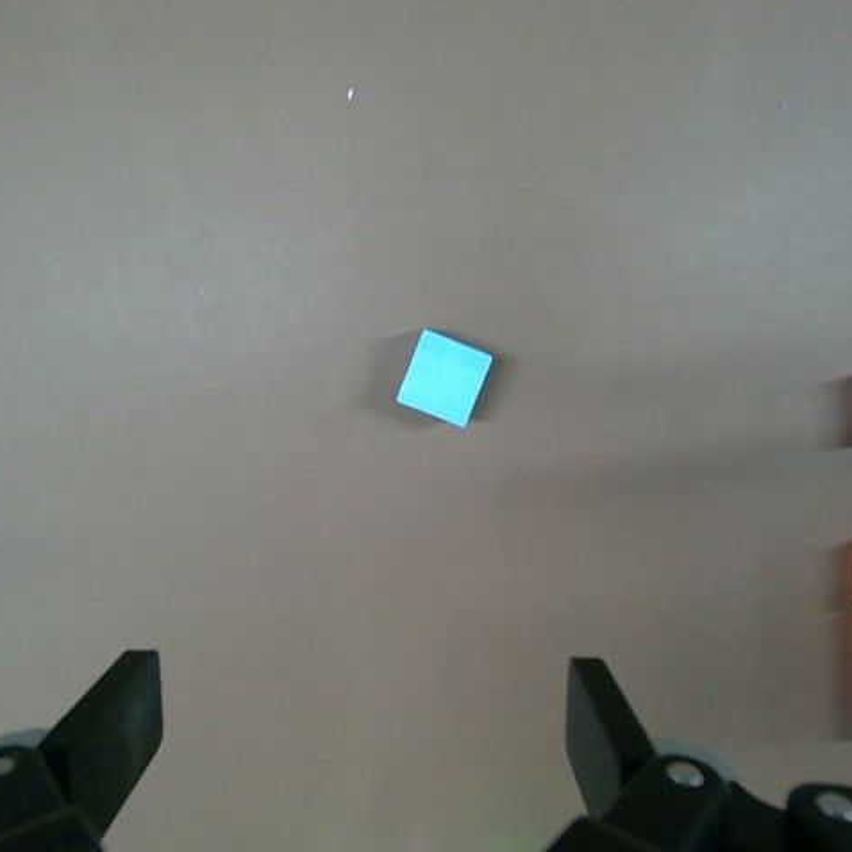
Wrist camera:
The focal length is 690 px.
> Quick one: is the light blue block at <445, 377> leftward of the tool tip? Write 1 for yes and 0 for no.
0
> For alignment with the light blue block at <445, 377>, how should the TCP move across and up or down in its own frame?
right 3.8 cm, then up 7.0 cm
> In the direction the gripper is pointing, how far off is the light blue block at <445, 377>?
around 39.2 cm
